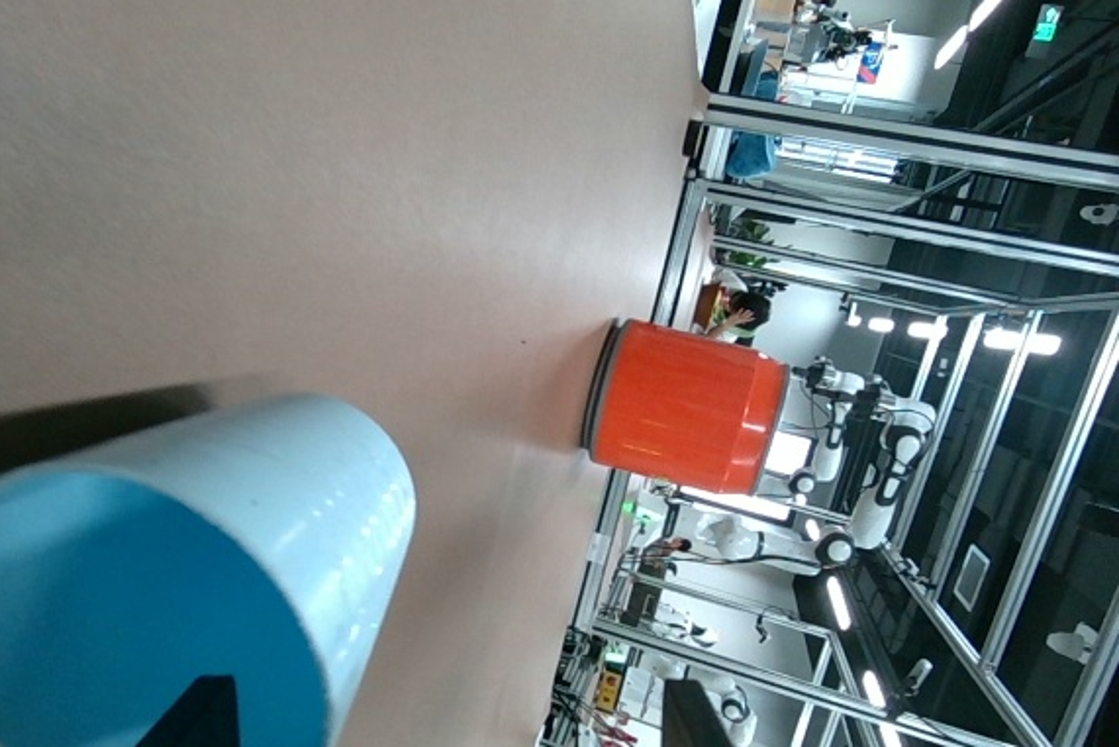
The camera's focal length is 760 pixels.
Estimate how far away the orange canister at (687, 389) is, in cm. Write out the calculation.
Physical size ≈ 16.3 cm
Edge pixels: (666, 478), (701, 337)
Size in the image = √((701 - 666)² + (478 - 337)²) = 145 px
Depth = focal length · physical size / size in the image = 760 · 16.3 / 145 = 85.4 cm
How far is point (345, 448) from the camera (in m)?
0.180
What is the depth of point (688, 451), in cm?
84.9
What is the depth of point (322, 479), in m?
0.162
